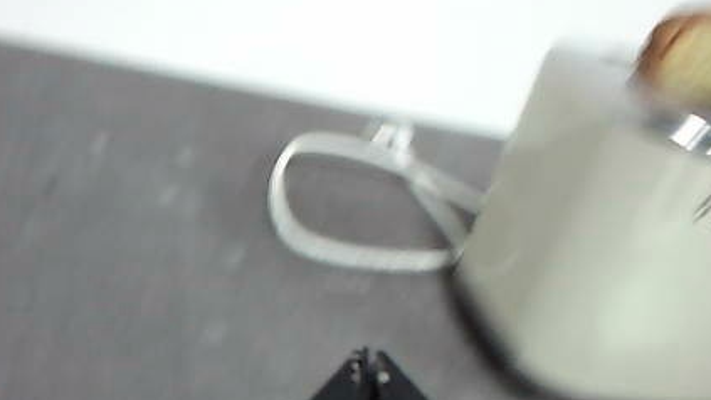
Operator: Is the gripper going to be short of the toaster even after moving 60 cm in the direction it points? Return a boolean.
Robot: False
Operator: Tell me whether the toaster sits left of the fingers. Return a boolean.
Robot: False
